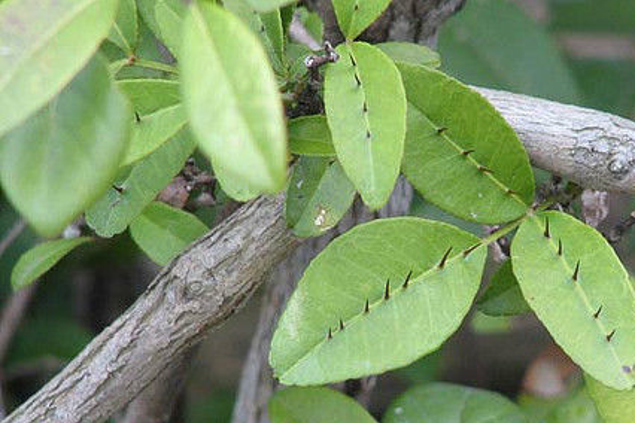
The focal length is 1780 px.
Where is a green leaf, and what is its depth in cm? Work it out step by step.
Location: (376, 301)
Edge pixels: (272, 365), (477, 240)
Size in pixels = sqrt((477 - 272)^2 + (365 - 240)^2) = 240 px
True size: about 6.6 cm
Depth = focal length * true size / size in pixels = 1780 * 6.6 / 240 = 49.0 cm
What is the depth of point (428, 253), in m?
0.498
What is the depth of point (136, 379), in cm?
52.1
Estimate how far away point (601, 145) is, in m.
0.491
